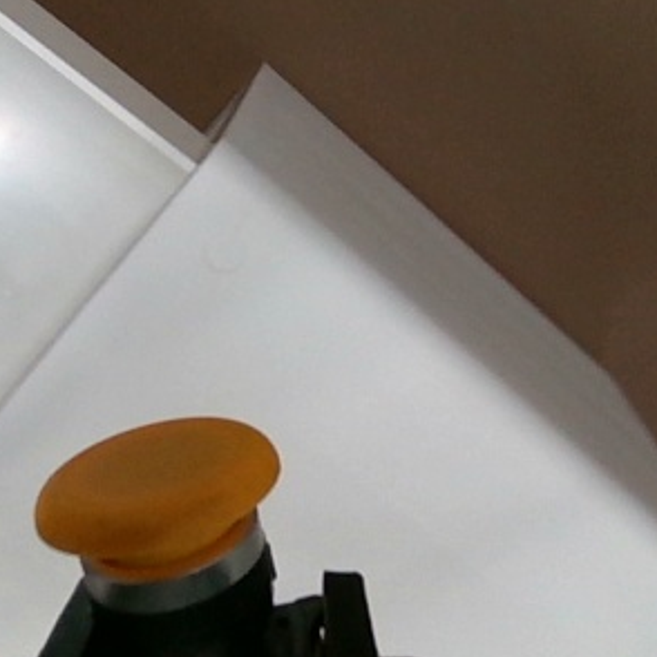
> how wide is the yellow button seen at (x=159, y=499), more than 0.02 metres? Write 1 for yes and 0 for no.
1
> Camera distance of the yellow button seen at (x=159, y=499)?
0.129 metres
